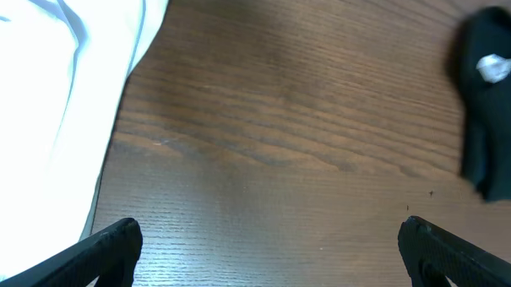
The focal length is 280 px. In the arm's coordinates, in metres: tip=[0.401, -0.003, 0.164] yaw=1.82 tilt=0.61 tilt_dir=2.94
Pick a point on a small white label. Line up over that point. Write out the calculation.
Small white label: pixel (493, 66)
Where the gripper would land: (217, 185)
Gap right in the image ~ 0.334 m
Gap up in the image ~ 0.145 m
Image right, in the arm's axes = (cos(yaw), sin(yaw)) = (cos(1.82), sin(1.82)) = (-0.247, 0.969)
Image up, in the arm's axes = (-sin(yaw), cos(yaw)) = (-0.969, -0.247)
Move = gap right * image right + gap up * image up = 0.334 * (-0.247, 0.969) + 0.145 * (-0.969, -0.247) = (-0.223, 0.288) m
Goal = tip + move = (0.401, -0.003) + (-0.223, 0.288) = (0.178, 0.285) m
Distance to move = sqrt((-0.223)**2 + 0.288**2) = 0.364 m
Lined up to begin with (within 0.02 m)? 0.364 >= 0.02, so no
